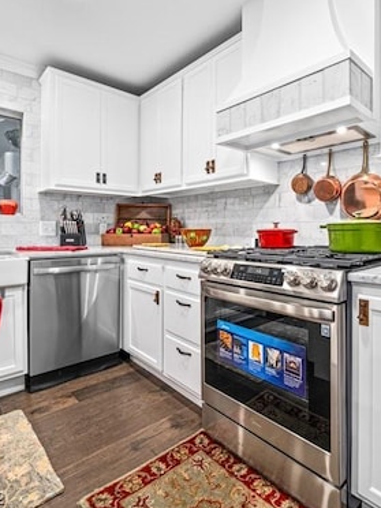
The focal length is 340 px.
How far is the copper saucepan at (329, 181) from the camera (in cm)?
212.3
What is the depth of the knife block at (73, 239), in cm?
301.6
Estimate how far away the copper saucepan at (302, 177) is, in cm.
227.1
